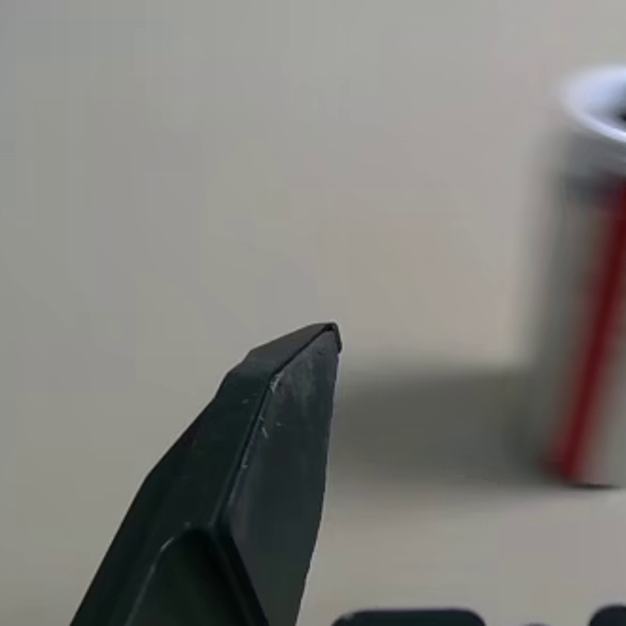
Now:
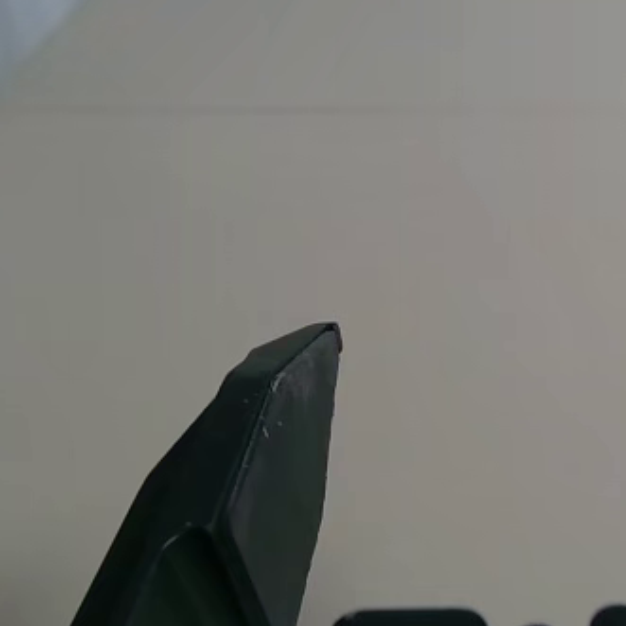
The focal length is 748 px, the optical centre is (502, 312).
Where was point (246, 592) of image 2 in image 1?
on the gripper
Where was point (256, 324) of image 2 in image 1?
out of view
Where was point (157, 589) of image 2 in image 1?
on the gripper
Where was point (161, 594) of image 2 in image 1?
on the gripper
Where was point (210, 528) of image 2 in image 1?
on the gripper
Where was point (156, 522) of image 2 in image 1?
on the gripper
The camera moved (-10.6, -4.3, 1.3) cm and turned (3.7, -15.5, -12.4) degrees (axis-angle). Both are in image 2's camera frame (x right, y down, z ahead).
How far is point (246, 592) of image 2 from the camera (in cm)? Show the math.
In image 1: it moves with the camera, so can't triangulate
Depth ≈ 8.3 cm
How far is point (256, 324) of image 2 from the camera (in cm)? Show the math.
In image 1: out of view, so can't triangulate
Depth ≈ 28.0 cm
